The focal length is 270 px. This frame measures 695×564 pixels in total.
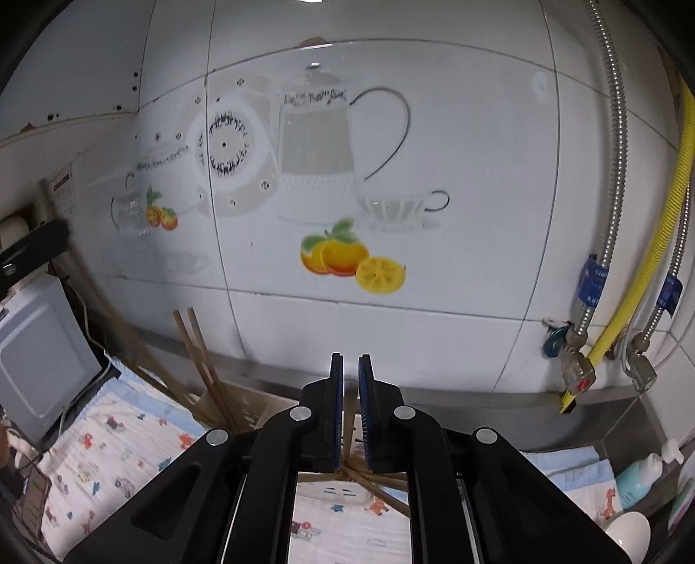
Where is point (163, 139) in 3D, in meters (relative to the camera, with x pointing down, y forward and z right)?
(-0.180, 0.215, -0.212)

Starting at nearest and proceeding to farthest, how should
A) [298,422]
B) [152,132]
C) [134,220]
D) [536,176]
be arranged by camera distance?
[298,422]
[536,176]
[152,132]
[134,220]

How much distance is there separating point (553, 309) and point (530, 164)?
0.485ft

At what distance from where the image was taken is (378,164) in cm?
19.8

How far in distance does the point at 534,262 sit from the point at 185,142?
1.223 ft

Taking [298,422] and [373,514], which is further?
[373,514]

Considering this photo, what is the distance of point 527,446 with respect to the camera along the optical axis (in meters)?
0.294

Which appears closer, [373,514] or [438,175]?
[438,175]

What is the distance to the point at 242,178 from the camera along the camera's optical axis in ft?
0.742

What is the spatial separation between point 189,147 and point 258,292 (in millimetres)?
183

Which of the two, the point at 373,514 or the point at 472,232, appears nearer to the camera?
the point at 472,232

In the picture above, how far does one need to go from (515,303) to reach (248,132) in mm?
303

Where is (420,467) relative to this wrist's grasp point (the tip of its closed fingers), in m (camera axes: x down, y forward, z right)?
(0.008, -0.072, 0.018)

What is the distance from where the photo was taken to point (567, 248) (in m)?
0.187

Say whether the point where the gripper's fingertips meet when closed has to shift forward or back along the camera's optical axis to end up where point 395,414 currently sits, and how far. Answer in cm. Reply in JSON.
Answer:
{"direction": "back", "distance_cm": 4.8}

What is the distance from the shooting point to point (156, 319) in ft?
1.205

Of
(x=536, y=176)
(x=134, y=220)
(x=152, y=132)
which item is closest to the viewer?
(x=536, y=176)

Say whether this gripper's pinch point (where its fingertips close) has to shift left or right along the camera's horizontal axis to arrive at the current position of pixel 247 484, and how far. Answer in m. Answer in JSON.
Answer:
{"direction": "left", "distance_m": 0.025}

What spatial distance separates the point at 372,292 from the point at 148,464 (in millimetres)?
427

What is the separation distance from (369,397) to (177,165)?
302mm

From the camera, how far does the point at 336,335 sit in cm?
29.1

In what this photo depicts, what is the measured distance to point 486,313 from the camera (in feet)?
0.786

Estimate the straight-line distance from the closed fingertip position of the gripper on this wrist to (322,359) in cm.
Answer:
19.2

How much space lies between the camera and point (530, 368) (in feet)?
0.844

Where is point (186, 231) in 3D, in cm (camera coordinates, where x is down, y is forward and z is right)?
(-7.6, 26.8, -18.9)

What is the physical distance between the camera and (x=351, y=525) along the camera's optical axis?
23.5 cm

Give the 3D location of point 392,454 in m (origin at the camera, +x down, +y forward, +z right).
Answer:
(0.048, 0.069, 0.014)
